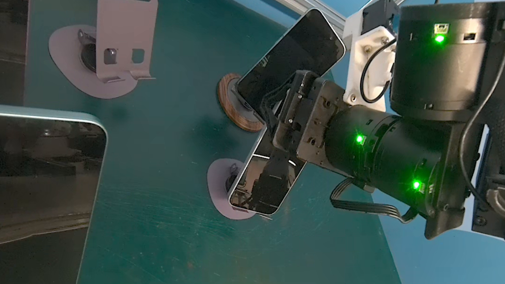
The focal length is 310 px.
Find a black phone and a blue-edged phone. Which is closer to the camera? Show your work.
Black phone: at (310, 48), depth: about 39.8 cm
Blue-edged phone: at (6, 172), depth: about 14.9 cm
Comparison: 14.9 < 39.8
Answer: blue-edged phone
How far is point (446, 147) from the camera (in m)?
0.186
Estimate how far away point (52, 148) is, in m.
0.156
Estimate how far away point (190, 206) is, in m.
0.369
